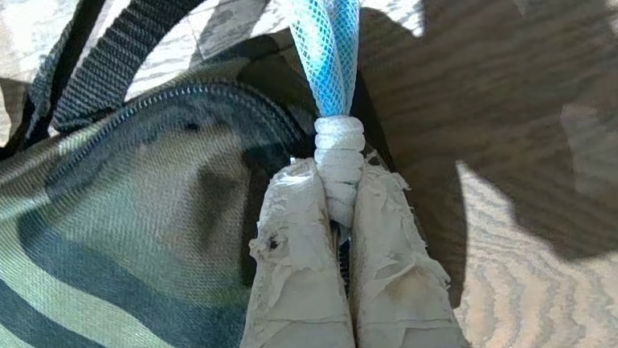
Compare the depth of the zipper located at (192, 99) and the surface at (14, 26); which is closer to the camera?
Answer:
the zipper located at (192, 99)
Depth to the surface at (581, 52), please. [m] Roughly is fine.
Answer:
0.27 meters
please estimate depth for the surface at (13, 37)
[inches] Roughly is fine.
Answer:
12 inches
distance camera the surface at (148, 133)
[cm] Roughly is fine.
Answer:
14 centimeters
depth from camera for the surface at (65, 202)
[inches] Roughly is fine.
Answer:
6 inches
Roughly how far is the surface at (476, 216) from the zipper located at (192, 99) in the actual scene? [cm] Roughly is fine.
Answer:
22 centimeters
